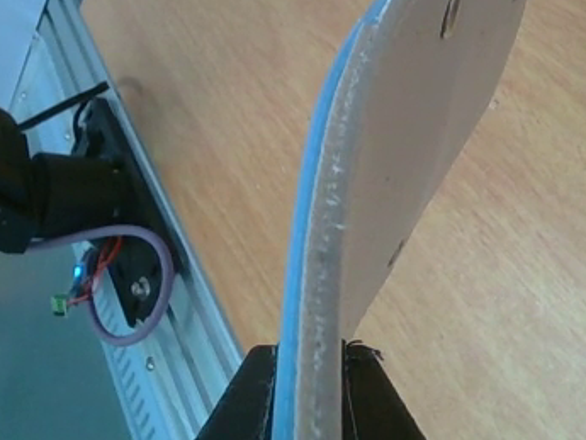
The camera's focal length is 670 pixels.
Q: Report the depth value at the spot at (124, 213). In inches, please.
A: The spot at (124, 213) is at a depth of 19.1 in.
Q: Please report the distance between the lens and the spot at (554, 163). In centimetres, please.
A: The spot at (554, 163) sits 24.2 cm from the camera.
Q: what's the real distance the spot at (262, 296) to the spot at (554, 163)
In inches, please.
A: In the real scene, the spot at (262, 296) and the spot at (554, 163) are separated by 7.3 in, point to point.
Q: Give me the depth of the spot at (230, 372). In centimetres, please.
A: The depth of the spot at (230, 372) is 39.6 cm.
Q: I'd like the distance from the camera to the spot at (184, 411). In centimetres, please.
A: Relative to the camera, the spot at (184, 411) sits at a depth of 42.4 cm.
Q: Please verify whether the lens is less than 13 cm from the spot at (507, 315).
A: no
